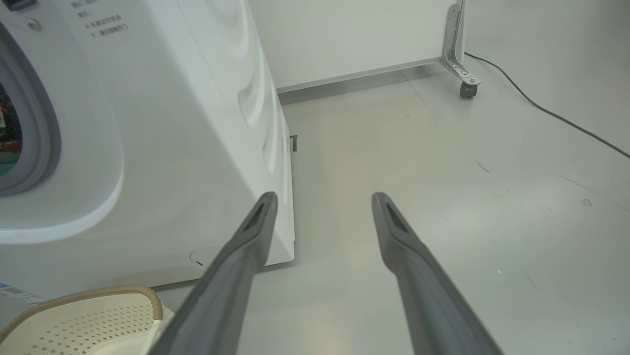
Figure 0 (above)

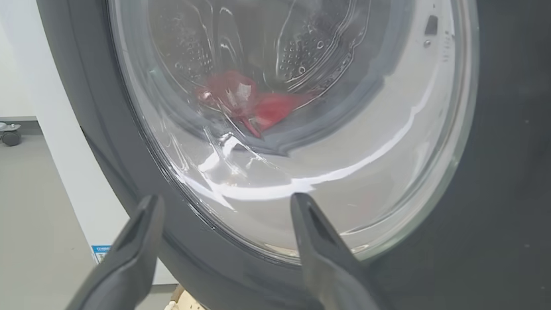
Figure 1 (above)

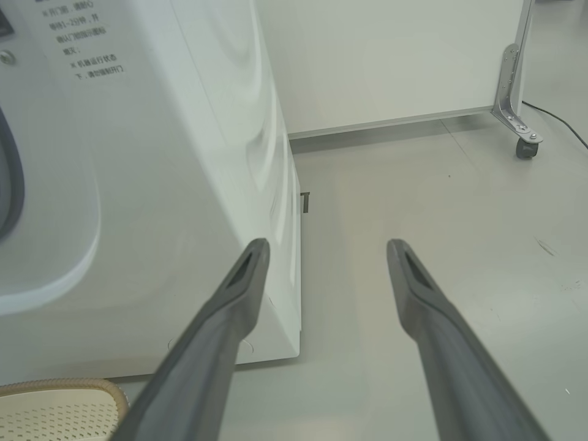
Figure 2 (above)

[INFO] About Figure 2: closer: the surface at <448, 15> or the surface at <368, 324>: the surface at <368, 324>
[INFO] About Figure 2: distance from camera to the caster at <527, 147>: 67.0 centimetres
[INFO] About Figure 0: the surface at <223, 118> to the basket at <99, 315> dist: 38.5 centimetres
